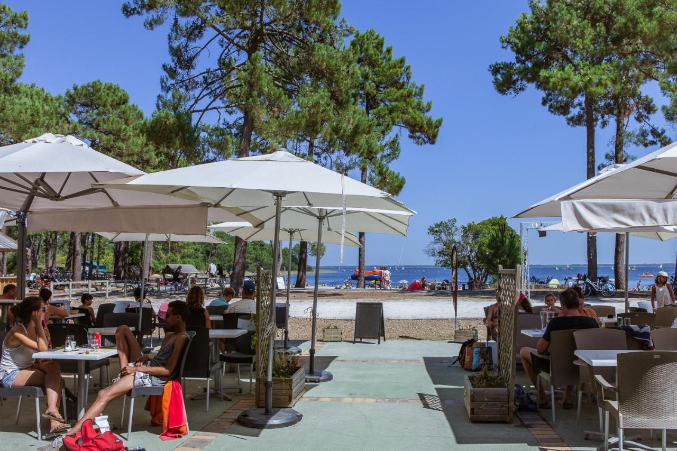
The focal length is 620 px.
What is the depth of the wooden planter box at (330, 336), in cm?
1136.7
